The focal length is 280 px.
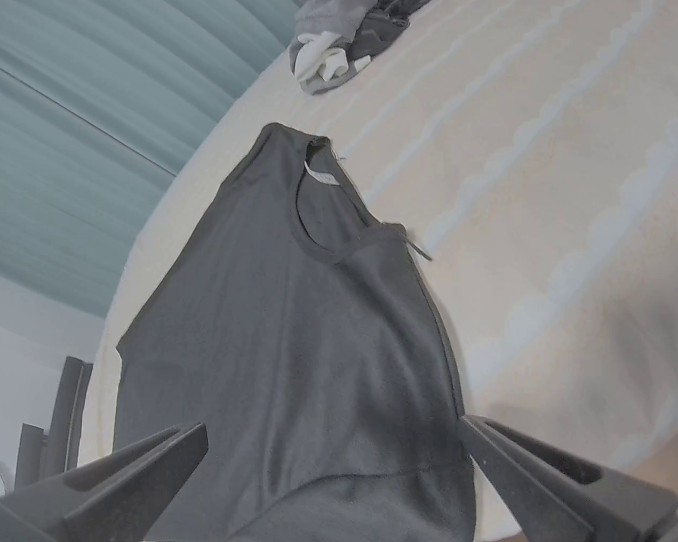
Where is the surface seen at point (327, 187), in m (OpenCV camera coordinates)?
(-0.009, -0.074, 0.240)

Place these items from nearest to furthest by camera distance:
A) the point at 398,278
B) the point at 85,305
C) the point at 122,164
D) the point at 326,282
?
1. the point at 398,278
2. the point at 326,282
3. the point at 122,164
4. the point at 85,305

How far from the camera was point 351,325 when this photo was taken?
0.163 meters

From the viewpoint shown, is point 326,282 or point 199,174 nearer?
point 326,282

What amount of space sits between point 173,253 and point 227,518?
20.53 inches

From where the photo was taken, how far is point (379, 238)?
16.5 cm

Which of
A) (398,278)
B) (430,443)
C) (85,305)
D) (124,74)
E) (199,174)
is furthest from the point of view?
(85,305)

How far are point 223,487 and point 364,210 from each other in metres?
0.240

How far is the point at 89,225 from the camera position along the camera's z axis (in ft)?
4.850

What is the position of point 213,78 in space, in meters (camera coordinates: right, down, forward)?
(-0.666, -1.057, 1.244)

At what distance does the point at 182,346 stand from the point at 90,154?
1.751 meters

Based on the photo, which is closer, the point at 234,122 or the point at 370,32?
the point at 370,32

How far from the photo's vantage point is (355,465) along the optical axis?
116 millimetres

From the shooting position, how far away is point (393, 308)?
5.75 inches

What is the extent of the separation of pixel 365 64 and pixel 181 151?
153.2cm

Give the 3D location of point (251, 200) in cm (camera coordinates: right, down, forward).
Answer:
(-11.3, -9.3, 34.4)

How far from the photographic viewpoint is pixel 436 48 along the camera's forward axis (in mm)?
252

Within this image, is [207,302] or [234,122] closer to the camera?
[207,302]

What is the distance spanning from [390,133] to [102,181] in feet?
6.351

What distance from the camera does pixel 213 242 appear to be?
0.375 metres

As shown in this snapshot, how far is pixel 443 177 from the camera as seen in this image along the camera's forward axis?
0.175 m

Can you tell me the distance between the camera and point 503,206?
0.452ft

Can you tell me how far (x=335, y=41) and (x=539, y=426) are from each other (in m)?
0.448
